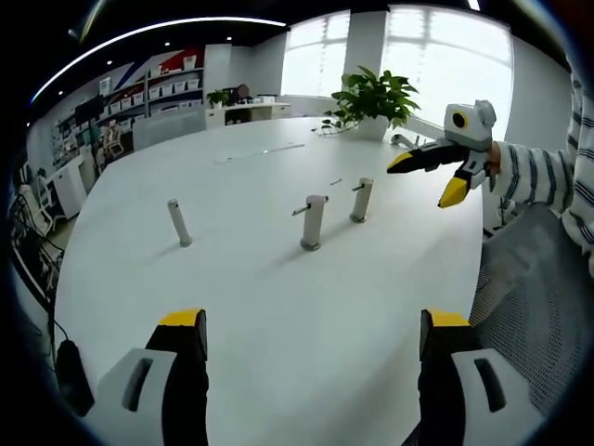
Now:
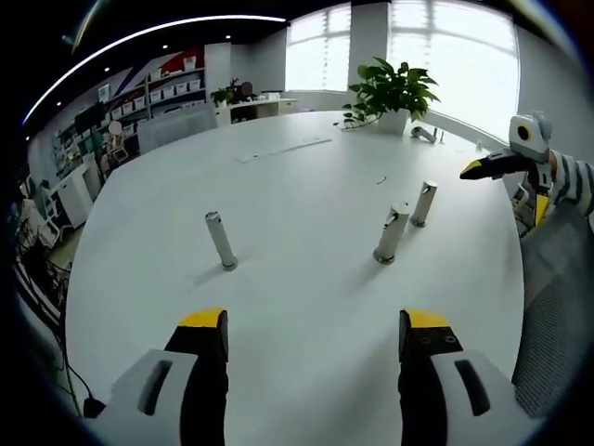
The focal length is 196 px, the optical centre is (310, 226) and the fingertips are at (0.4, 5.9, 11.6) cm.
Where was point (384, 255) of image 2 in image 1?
[308, 242]
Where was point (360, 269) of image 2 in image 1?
[283, 254]
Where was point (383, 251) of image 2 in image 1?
[307, 238]
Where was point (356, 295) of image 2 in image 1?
[274, 273]
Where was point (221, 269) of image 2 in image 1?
[178, 246]
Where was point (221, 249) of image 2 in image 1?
[179, 229]
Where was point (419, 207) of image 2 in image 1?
[358, 204]
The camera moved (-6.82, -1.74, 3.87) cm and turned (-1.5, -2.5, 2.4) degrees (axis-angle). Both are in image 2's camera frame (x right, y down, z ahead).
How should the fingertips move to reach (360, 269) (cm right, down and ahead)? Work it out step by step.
In image 1: (283, 254)
Lens distortion: small
Corrected for the turn = (283, 254) rotated by (1.5, 2.5, -2.4) degrees = (293, 250)
Shift in x = 293 - 360 = -67 px
Pixels from centre = 293 - 310 = -17 px
Depth = (focal length * move right - pixels from centre * move ahead) / shift = (196 * (-6.82) - (-17) * 3.87) / (-67) = (-1336.72 - (-65.79)) / (-67) = -1270.93 / (-67) = 19.0 cm
Right of the camera: about 5.1 cm
Down from the camera: about 4.3 cm
Offset = (right, down, depth) - fingertips = (5.1, 4.3, 19.0) - (0.4, 5.9, 11.6) = (4.7, -1.6, 7.4) cm
Would the fingertips close on that exact spot? no
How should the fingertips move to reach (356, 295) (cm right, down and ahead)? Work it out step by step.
In image 1: (274, 273)
Lens distortion: small
Corrected for the turn = (274, 273) rotated by (1.5, 2.5, -2.4) degrees = (285, 269)
Shift in x = 285 - 356 = -71 px
Pixels from centre = 285 - 310 = -25 px
Depth = (focal length * move right - pixels from centre * move ahead) / shift = (196 * (-6.82) - (-25) * 3.87) / (-71) = (-1336.72 - (-96.75)) / (-71) = -1239.97 / (-71) = 17.5 cm
Right of the camera: about 4.4 cm
Down from the camera: about 6.6 cm
Offset = (right, down, depth) - fingertips = (4.4, 6.6, 17.5) - (0.4, 5.9, 11.6) = (4.0, 0.7, 5.9) cm
Would the fingertips close on that exact spot? no
